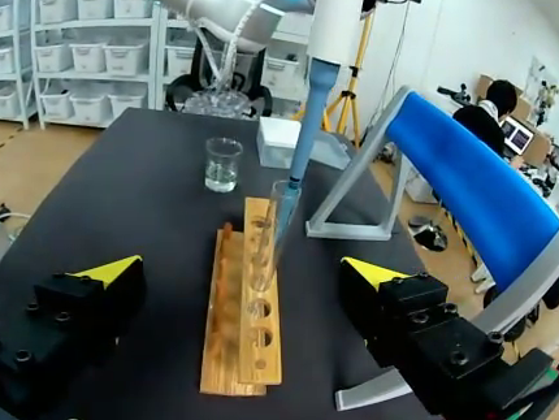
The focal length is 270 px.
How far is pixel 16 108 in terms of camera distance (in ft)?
4.905

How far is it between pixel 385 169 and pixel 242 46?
7.698 feet

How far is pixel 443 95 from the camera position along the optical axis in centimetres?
189.8

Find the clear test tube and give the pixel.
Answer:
[268, 238]

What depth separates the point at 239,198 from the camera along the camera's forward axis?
497 millimetres

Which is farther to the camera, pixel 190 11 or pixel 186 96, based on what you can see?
pixel 186 96

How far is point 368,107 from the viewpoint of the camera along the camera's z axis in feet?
7.992

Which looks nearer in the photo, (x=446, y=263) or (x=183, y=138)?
(x=183, y=138)

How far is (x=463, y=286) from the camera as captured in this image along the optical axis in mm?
1474

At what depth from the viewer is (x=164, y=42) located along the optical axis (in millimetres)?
1463

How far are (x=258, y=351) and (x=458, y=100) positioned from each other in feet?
8.088

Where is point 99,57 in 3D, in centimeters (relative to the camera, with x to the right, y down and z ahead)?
(-126.8, -104.7, 141.3)

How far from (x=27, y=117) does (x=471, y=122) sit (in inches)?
134.94

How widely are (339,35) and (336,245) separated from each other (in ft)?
1.230

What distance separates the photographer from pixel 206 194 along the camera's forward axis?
19.03 inches

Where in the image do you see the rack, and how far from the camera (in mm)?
(245, 310), 243 mm

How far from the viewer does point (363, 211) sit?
542 millimetres

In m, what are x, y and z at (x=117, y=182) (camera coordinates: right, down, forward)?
(-0.298, -0.042, 0.444)

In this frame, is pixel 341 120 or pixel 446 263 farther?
pixel 341 120
